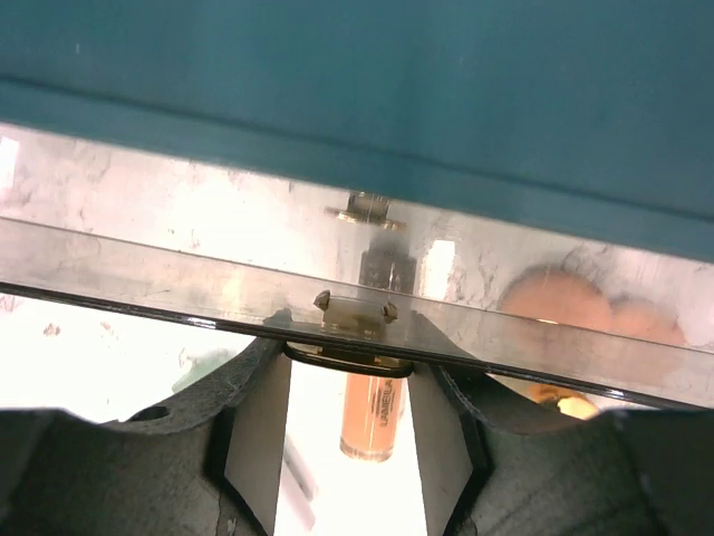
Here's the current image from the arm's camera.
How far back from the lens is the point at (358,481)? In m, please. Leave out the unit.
0.277
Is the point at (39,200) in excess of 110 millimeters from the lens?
Yes.
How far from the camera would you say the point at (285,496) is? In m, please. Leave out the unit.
0.257
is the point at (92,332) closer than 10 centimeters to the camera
No.
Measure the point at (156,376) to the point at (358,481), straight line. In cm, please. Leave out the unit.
14.2
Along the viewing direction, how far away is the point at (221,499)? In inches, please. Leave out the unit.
2.8
